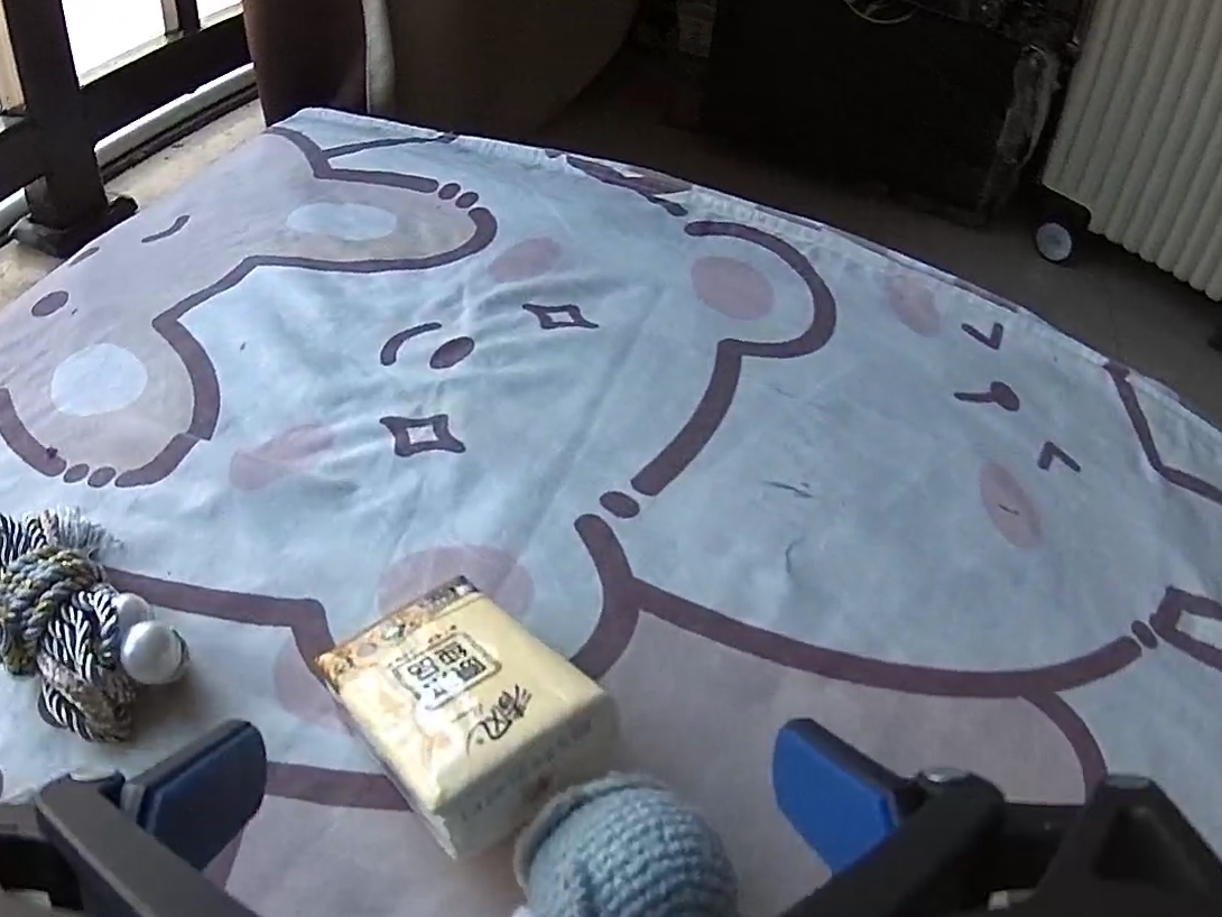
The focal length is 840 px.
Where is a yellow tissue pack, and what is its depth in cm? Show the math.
Location: (474, 718)
Opposite edges: (385, 766), (552, 651)
Size in the image = √((552 − 385)² + (766 − 651)²) = 203 px
Physical size ≈ 5.1 cm
Depth = focal length × physical size / size in the image = 840 × 5.1 / 203 = 21.1 cm
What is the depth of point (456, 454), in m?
0.315
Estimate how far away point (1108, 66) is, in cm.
63.7
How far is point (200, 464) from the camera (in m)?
0.305
